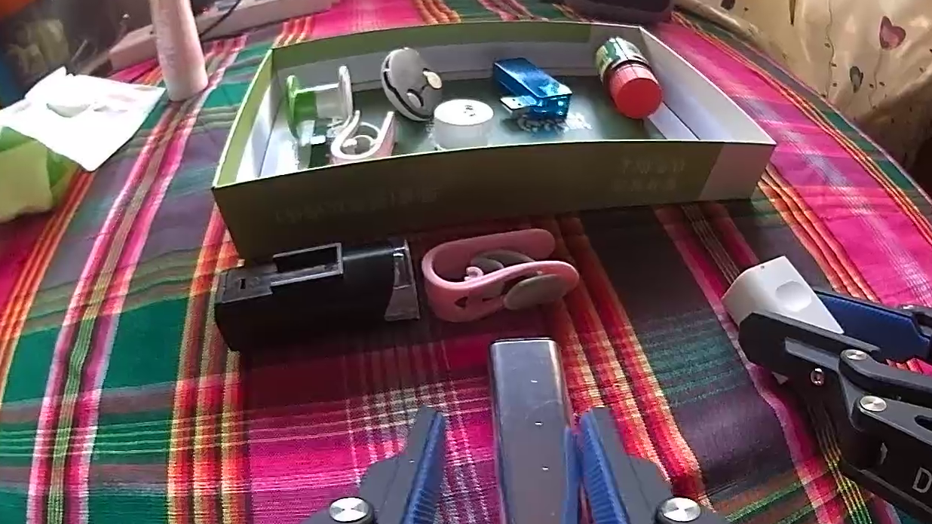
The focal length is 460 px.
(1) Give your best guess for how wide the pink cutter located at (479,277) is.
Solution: Something like 26 mm.
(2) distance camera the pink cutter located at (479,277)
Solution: The camera is 143 mm from the pink cutter located at (479,277).
